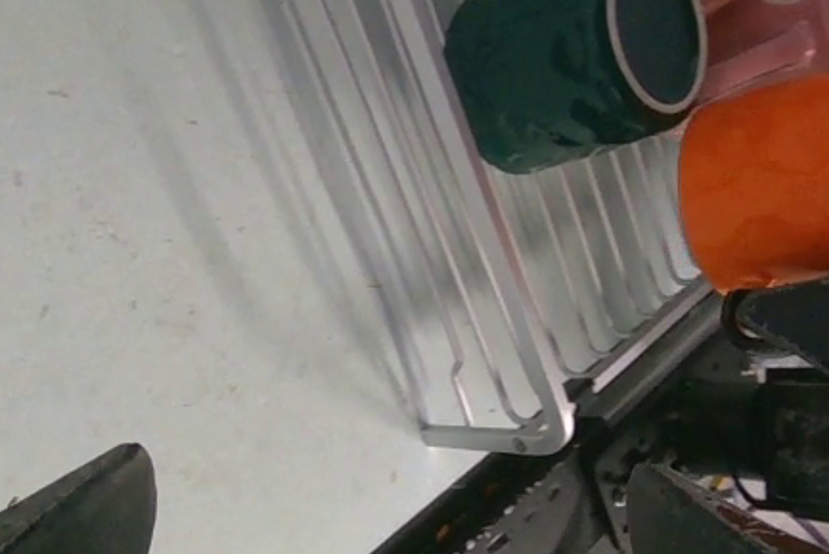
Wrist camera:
[request] fingertips—the teal cup at (573, 52) distance in centimetres?
[reply] 24
[request] Determine whether the mug at (822, 179) is positioned to the right of the gripper in the frame.
[reply] Yes.
[request] find the forward offset of the mug at (822, 179) from the fingertips along the tool axis
In centimetres, please.
[reply] 18
